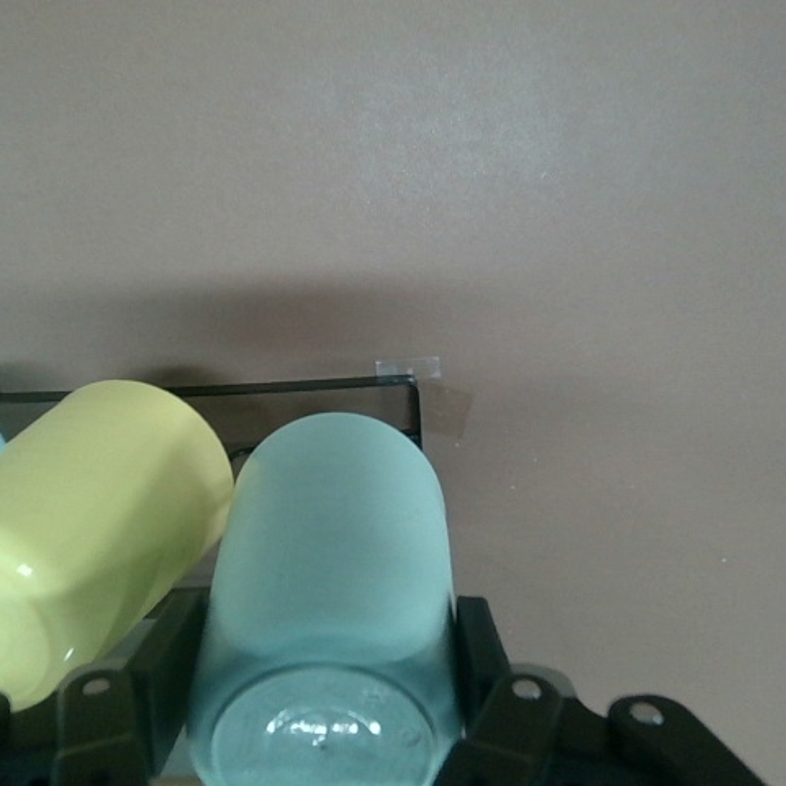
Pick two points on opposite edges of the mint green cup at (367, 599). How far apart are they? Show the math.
Real size: about 5.5 cm
Edge pixels: (210, 599), (454, 599)
Size in the image = 454 - 210 = 244 px
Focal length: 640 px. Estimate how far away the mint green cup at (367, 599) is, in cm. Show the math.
Distance = focal length * real size / size in the image = 640 * 5.5 / 244 = 14.4 cm
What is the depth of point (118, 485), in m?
0.181
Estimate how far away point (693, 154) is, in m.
0.274
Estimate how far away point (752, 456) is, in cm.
31.3
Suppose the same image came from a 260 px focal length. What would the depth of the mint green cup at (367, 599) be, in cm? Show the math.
Distance = focal length * real size / size in the image = 260 * 5.5 / 244 = 5.9 cm
